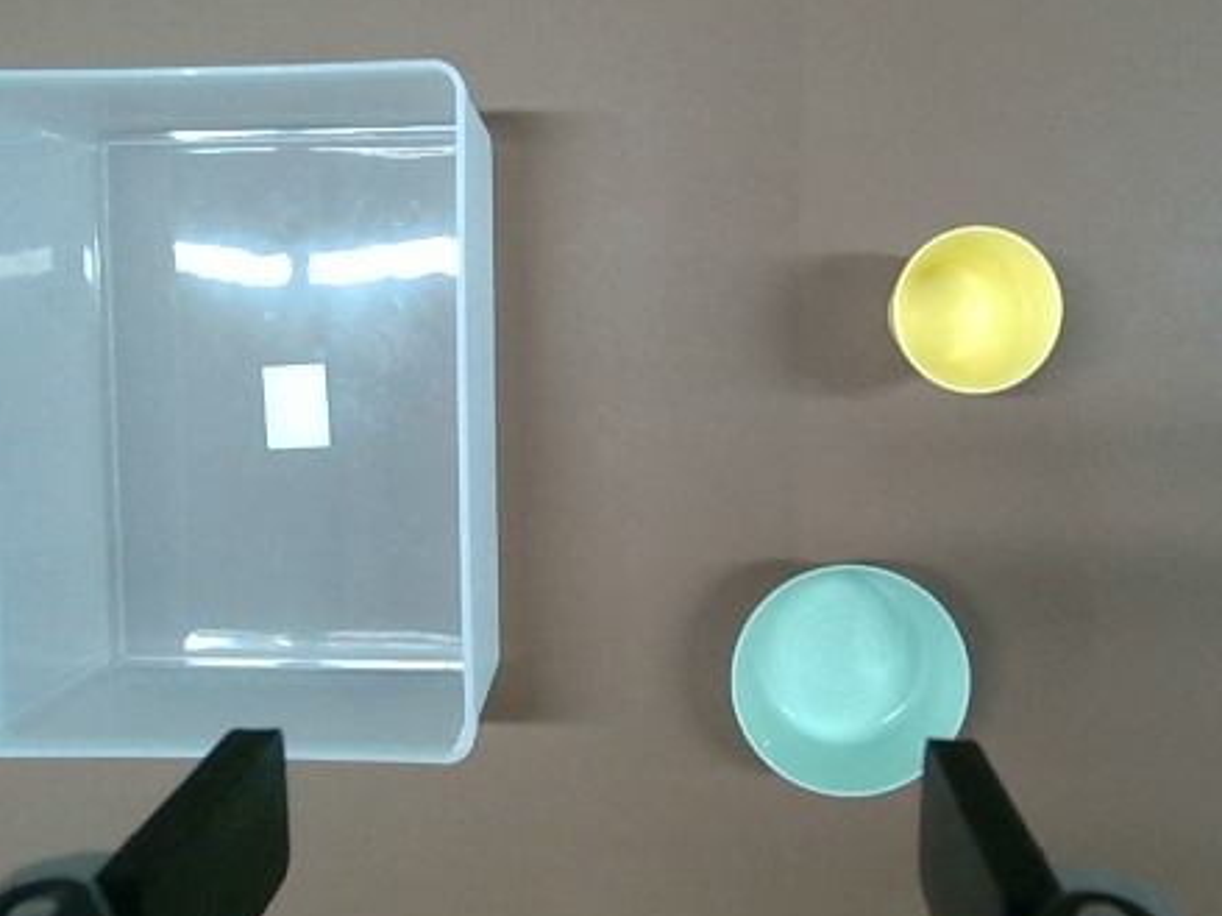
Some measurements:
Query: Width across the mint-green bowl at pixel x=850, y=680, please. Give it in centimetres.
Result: 12.6
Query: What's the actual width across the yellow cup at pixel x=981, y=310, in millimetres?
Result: 88
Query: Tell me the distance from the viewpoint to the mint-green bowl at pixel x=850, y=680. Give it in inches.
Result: 23.1
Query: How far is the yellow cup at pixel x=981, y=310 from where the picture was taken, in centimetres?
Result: 57.1
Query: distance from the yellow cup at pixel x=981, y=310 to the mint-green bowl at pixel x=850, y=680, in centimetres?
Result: 21.2
